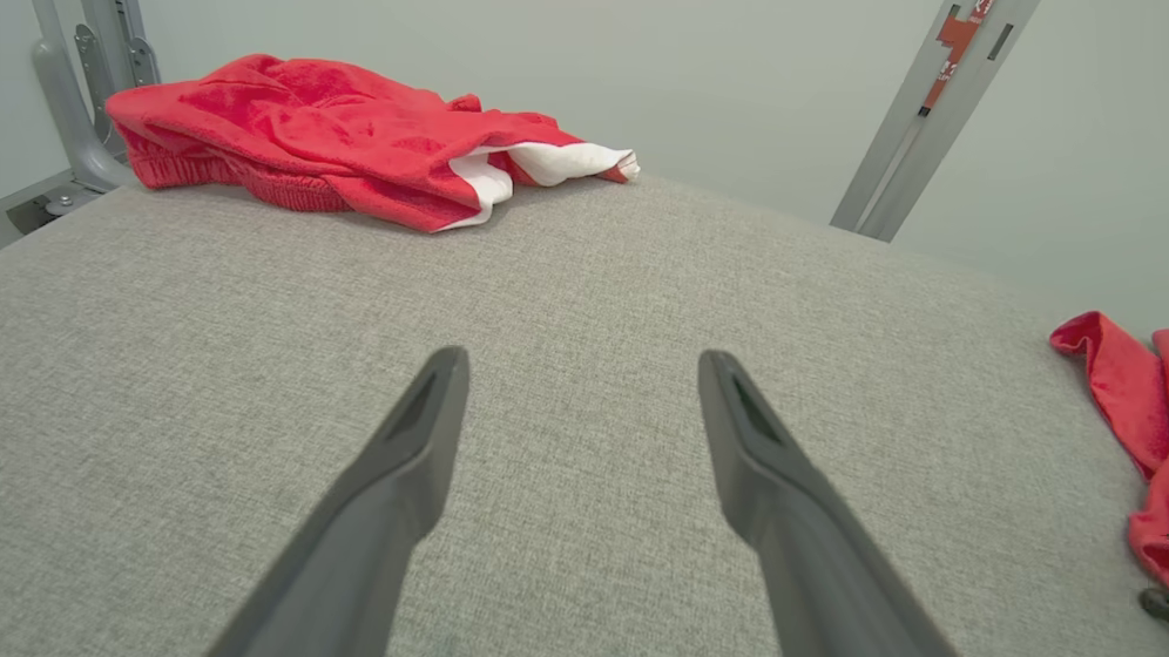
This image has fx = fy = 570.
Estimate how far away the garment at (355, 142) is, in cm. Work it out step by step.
True size ≈ 25.3 cm
Edge pixels: (107, 103), (573, 177)
Size in the image = √((573 − 107)² + (177 − 103)²) = 472 px
Distance = focal length × true size ÷ size in the image = 570 × 25.3 ÷ 472 = 30.6 cm
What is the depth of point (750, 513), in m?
0.081
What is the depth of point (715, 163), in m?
0.706
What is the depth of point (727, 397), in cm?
8.8
